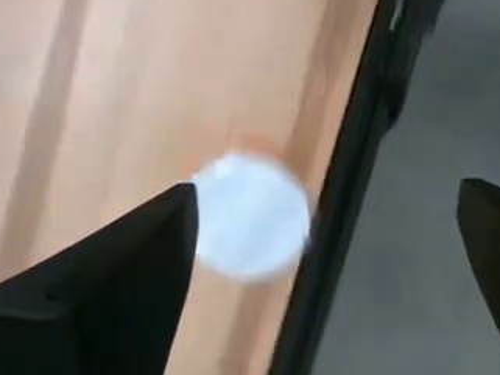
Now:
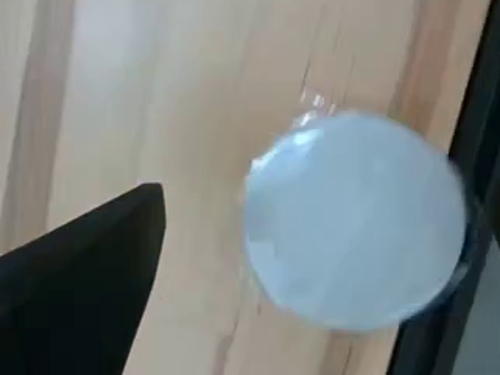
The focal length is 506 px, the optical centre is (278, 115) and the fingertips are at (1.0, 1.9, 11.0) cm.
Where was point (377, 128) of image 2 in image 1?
[268, 167]
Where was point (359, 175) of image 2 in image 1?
[253, 193]
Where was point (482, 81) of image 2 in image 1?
[345, 139]
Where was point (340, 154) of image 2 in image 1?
[242, 180]
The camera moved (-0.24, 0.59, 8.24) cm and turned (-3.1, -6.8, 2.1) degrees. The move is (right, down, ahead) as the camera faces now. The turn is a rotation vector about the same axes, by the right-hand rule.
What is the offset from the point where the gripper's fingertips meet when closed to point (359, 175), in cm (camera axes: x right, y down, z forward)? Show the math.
In image 1: (253, 193)
Lens distortion: small
With the camera's turn undone = (253, 193) rotated by (3.1, 6.8, -2.1) degrees = (315, 165)
Parallax in x = 315 - 359 = -44 px
Pixels from centre = 315 - 278 = 37 px
Depth = (focal length * move right - pixels from centre * move ahead) / parallax = (506 * (-0.24) - 37 * 8.24) / (-44) = (-121.44 - 304.88) / (-44) = -426.32 / (-44) = 9.7 cm
Right of the camera = (x - centre x) * depth / focal length = (359 - 278) * 9.7 / 506 = 1.6 cm
Down from the camera = (y - centre y) * depth / focal length = (175 - 115) * 9.7 / 506 = 1.2 cm
Offset = (right, down, depth) - fingertips = (1.6, 1.2, 9.7) - (1.0, 1.9, 11.0) = (0.6, -0.7, -1.3) cm
Between the fingers? maybe
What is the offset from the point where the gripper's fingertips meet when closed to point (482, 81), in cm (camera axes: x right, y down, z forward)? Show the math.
In image 1: (345, 139)
Lens distortion: small
With the camera's turn undone = (345, 139) rotated by (3.1, 6.8, -2.1) degrees = (408, 108)
Parallax in x = 408 - 482 = -74 px
Pixels from centre = 408 - 278 = 130 px
Depth = (focal length * move right - pixels from centre * move ahead) / parallax = (506 * (-0.24) - 130 * 8.24) / (-74) = (-121.44 - 1071.2) / (-74) = -1192.64 / (-74) = 16.1 cm
Right of the camera = (x - centre x) * depth / focal length = (482 - 278) * 16.1 / 506 = 6.5 cm
Down from the camera = (y - centre y) * depth / focal length = (81 - 115) * 16.1 / 506 = -1.1 cm
Offset = (right, down, depth) - fingertips = (6.5, -1.1, 16.1) - (1.0, 1.9, 11.0) = (5.5, -3.0, 5.1) cm
Between the fingers? no
